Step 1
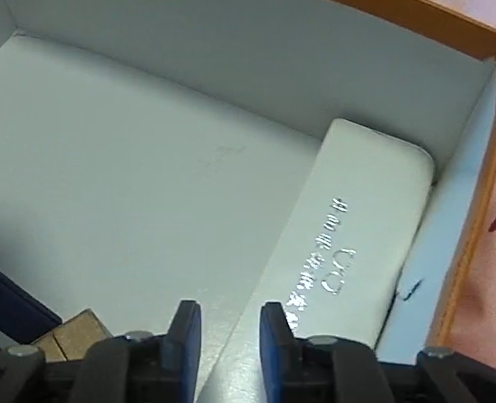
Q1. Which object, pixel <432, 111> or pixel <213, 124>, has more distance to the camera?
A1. pixel <213, 124>

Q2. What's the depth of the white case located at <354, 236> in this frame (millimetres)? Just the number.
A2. 229

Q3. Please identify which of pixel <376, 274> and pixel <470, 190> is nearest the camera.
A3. pixel <470, 190>

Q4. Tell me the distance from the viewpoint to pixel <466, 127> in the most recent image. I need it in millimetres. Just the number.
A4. 220

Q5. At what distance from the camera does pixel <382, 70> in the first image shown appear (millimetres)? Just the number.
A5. 221

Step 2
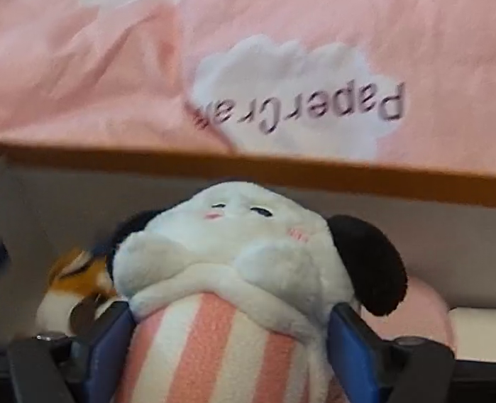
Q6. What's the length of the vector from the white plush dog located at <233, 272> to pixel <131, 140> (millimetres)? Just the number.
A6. 265

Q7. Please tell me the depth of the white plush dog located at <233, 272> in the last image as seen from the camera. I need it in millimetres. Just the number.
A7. 128

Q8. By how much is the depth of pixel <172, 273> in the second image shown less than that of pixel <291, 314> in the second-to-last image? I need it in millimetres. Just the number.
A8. 81

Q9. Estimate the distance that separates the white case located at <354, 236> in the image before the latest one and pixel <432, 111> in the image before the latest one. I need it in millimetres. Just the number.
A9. 66

